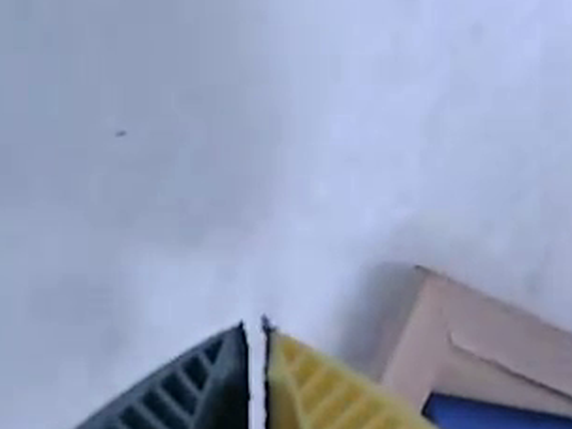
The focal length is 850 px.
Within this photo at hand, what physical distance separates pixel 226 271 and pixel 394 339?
3.1 cm

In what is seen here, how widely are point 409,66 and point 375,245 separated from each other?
0.031 meters

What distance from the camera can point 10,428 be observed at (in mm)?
139

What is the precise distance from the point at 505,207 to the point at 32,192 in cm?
8.0

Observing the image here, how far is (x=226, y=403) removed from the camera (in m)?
0.112

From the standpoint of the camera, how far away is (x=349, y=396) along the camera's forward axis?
11.0 cm

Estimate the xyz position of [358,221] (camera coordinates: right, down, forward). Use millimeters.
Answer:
(12, 1, 144)

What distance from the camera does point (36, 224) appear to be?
0.137 meters

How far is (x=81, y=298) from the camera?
13.9cm

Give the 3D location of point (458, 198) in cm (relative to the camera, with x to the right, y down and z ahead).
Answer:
(3.0, -0.3, 14.7)

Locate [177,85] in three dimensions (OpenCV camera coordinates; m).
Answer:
(-0.018, -0.021, 0.139)

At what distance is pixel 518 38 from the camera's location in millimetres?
146

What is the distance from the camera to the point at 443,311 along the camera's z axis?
0.147 m

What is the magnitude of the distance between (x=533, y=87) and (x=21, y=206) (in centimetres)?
8.8

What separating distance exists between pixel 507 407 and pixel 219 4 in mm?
85

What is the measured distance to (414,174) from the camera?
14.5cm

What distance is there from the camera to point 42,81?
13.6cm

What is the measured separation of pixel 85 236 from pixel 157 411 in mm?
41
